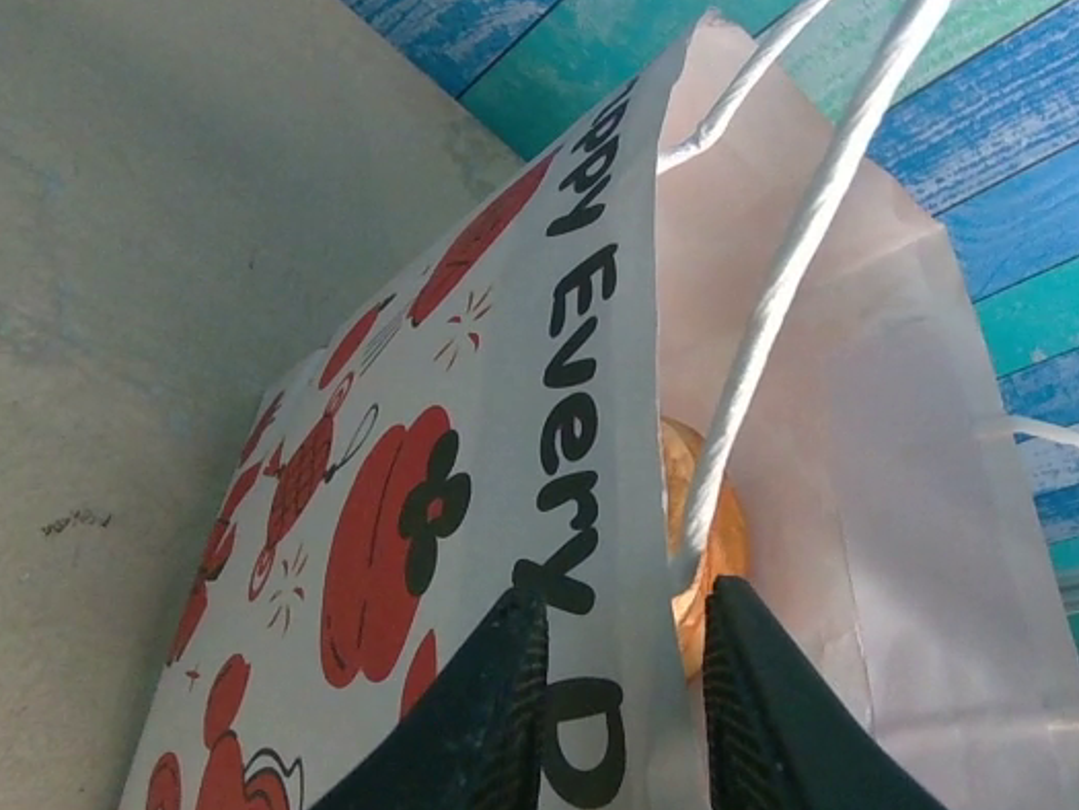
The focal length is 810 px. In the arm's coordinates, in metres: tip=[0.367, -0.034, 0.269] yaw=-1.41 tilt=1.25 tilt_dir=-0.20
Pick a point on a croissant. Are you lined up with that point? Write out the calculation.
Croissant: at (726, 558)
Spot straight below the gripper: (621, 624)
Gap right in the image ~ 0.111 m
Gap up in the image ~ 0.056 m
Image right, in the arm's axes = (cos(yaw), sin(yaw)) = (cos(-1.41), sin(-1.41)) = (0.160, -0.987)
Image up, in the arm's axes = (-sin(yaw), cos(yaw)) = (0.987, 0.160)
Move = gap right * image right + gap up * image up = 0.111 * (0.160, -0.987) + 0.056 * (0.987, 0.160) = (0.073, -0.101) m
Goal = tip + move = (0.367, -0.034) + (0.073, -0.101) = (0.440, -0.135) m
Distance to move = sqrt(0.073**2 + (-0.101)**2) = 0.125 m
Lined up (within 0.02 m)? 0.125 >= 0.02, so no
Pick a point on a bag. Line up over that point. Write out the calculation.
Bag: at (461, 451)
Spot straight below the gripper: (621, 624)
Gap right in the image ~ 0.006 m, after correcting for the viewing angle (in raw pixels, the point is left of the landing spot)
Gap up in the image ~ 0.043 m
Image right, in the arm's axes = (cos(yaw), sin(yaw)) = (cos(-1.41), sin(-1.41)) = (0.160, -0.987)
Image up, in the arm's axes = (-sin(yaw), cos(yaw)) = (0.987, 0.160)
Move = gap right * image right + gap up * image up = 0.006 * (0.160, -0.987) + 0.043 * (0.987, 0.160) = (0.043, 0.001) m
Goal = tip + move = (0.367, -0.034) + (0.043, 0.001) = (0.410, -0.033) m
Distance to move = sqrt(0.043**2 + 0.001**2) = 0.043 m
Lined up already (within 0.02 m)? 0.043 >= 0.02, so no
